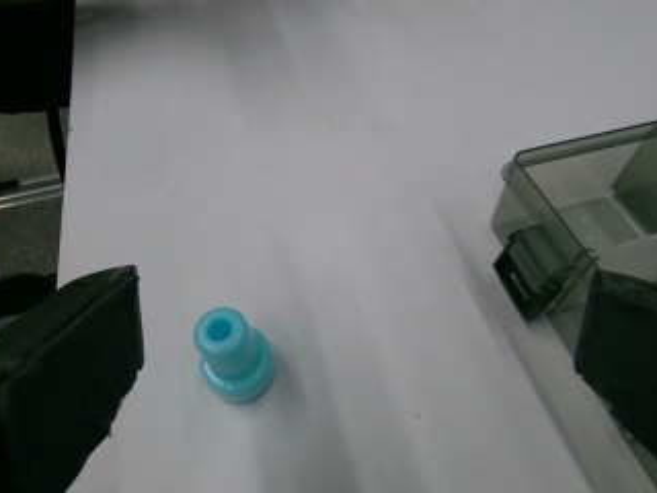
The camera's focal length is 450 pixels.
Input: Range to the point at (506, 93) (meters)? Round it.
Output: Somewhere near 0.26 m.
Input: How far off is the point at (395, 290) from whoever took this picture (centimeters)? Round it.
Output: Close to 19 cm.
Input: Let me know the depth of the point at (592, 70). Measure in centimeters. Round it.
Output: Looks like 27 cm.
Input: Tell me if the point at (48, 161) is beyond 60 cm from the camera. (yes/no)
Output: Yes.
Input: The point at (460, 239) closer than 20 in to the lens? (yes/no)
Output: Yes.
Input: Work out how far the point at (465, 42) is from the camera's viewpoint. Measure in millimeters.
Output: Roughly 295 mm.
